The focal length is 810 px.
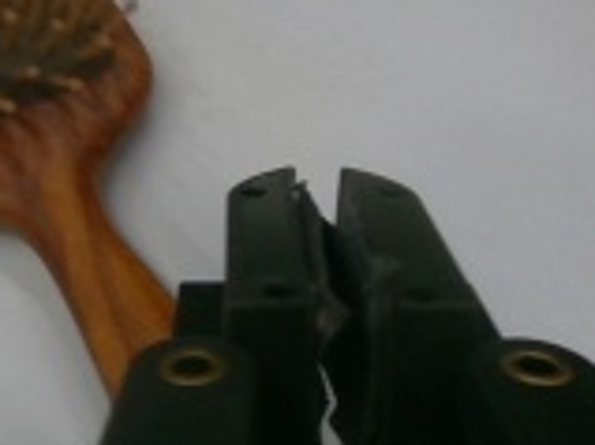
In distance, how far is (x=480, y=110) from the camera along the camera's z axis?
0.745ft

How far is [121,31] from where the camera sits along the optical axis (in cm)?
19.6

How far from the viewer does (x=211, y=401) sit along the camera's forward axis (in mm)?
68

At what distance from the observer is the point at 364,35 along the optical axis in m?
0.234

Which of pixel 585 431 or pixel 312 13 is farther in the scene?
pixel 312 13

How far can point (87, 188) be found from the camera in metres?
0.175

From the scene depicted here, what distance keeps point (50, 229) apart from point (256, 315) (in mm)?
100

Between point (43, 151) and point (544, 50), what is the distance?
0.150 metres

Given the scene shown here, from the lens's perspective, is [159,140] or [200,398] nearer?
[200,398]

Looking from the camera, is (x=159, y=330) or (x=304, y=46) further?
(x=304, y=46)

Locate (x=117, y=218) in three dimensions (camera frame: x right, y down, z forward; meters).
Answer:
(-0.043, -0.001, 0.190)

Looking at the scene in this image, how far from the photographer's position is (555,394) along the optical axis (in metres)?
0.071

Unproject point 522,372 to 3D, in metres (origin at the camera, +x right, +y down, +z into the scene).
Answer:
(0.020, 0.013, 0.074)

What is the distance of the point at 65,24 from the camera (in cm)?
18.6

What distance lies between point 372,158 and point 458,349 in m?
0.134

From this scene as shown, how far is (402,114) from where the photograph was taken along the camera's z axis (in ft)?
0.727

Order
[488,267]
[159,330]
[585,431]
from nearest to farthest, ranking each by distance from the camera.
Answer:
[585,431] → [159,330] → [488,267]

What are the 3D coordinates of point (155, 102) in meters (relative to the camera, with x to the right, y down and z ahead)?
(-0.037, -0.031, 0.209)

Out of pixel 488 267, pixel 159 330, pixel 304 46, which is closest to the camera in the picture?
pixel 159 330

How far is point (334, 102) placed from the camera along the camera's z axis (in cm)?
22.0

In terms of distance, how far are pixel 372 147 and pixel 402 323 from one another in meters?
0.137
